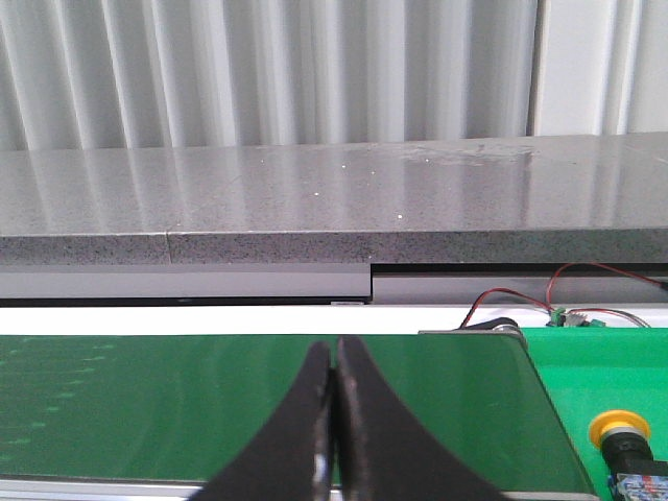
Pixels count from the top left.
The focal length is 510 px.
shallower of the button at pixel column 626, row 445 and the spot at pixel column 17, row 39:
the button at pixel column 626, row 445
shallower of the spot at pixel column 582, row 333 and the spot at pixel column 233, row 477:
the spot at pixel column 233, row 477
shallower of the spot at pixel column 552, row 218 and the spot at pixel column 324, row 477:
the spot at pixel column 324, row 477
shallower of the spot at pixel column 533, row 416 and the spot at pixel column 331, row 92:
the spot at pixel column 533, row 416
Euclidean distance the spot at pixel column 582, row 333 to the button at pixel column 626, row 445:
13.8 centimeters
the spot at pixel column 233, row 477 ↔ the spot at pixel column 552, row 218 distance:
55.9 centimeters
